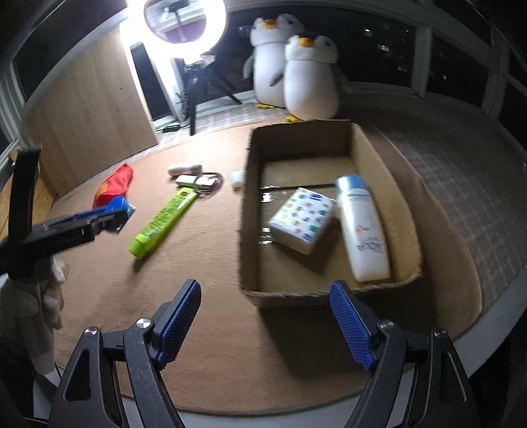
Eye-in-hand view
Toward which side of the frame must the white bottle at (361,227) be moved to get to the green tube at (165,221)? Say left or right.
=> Left.
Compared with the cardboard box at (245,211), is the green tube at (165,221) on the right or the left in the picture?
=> Left.
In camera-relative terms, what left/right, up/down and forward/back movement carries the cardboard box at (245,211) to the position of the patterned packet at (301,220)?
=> Right 6.0cm / down 0.9cm / forward 0.4cm.
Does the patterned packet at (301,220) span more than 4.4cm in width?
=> Yes.
